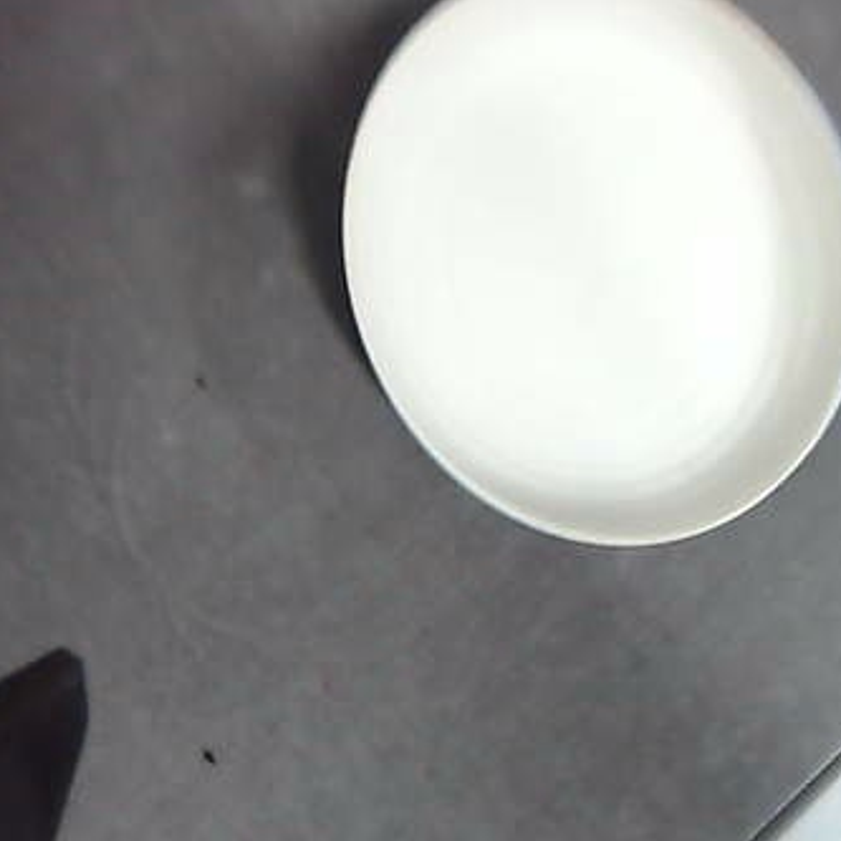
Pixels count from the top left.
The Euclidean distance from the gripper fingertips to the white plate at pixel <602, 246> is 12.5 inches.
